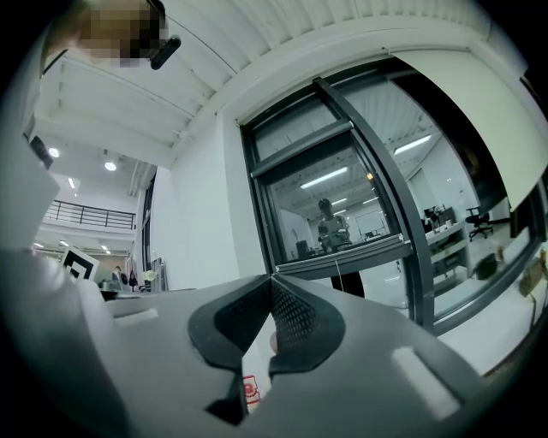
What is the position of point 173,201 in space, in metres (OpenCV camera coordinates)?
(-1.059, -0.148, 1.159)

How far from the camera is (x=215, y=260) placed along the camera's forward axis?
26.66 inches

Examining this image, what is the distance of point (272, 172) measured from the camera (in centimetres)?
90.1

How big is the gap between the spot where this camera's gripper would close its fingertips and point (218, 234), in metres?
0.65

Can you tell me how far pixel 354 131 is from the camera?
581 millimetres

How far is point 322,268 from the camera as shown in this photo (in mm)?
622

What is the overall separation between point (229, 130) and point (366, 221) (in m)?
1.17

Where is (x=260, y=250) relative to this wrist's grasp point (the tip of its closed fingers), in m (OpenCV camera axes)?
(-0.075, 0.163, 0.677)

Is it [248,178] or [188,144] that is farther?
[188,144]

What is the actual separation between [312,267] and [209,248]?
60.3 cm

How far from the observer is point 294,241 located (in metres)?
0.80

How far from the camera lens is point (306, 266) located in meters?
0.67

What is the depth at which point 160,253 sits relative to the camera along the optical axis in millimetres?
1263

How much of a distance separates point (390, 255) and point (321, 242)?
1.183ft

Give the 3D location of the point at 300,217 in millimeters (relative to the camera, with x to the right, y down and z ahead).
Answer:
(165, 14, 805)

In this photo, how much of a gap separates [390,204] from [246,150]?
1065 mm

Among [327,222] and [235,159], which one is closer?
[327,222]

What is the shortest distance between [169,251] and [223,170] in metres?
1.03

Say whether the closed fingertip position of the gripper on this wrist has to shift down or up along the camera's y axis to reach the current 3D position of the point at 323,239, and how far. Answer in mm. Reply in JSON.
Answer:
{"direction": "down", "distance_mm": 88}

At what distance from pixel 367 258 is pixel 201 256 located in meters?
0.94

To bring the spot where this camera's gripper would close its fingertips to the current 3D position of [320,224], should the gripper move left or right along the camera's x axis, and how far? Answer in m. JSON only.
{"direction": "right", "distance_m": 0.280}

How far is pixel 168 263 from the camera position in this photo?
1.09 m

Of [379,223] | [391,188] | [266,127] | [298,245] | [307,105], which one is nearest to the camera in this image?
[391,188]

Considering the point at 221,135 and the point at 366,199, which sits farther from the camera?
the point at 221,135

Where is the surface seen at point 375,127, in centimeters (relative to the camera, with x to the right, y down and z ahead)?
(55.2, -47.7, 51.3)

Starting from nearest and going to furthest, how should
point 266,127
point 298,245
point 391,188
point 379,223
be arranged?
point 391,188
point 379,223
point 298,245
point 266,127

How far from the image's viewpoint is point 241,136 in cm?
105.2
